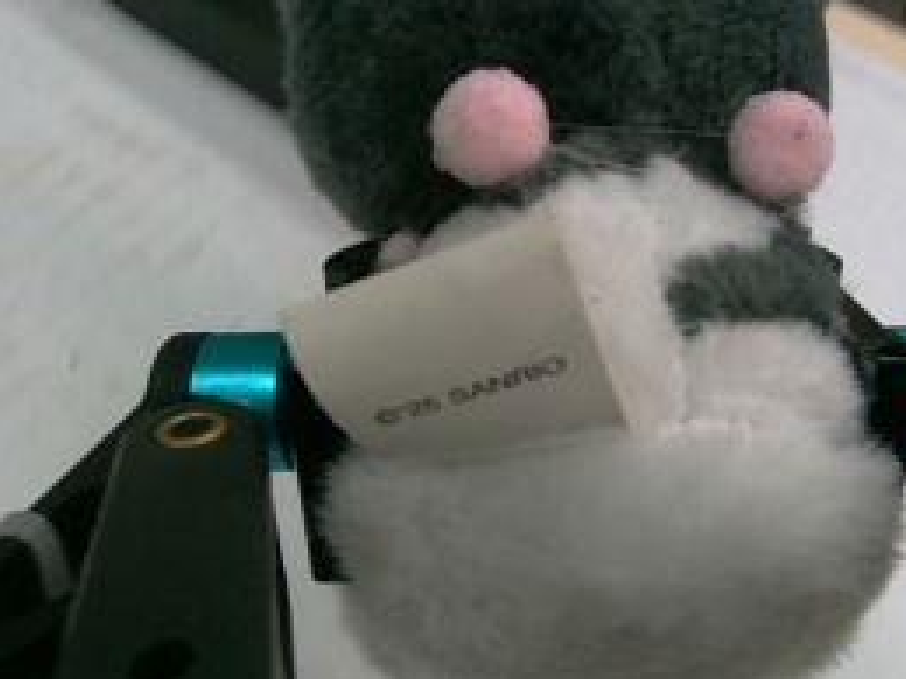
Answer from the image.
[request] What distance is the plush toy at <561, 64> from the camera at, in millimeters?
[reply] 85 millimeters
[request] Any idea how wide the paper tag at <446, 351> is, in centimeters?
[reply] 2 centimeters
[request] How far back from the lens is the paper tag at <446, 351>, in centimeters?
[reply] 7 centimeters
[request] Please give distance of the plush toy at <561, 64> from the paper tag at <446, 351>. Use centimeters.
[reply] 4 centimeters
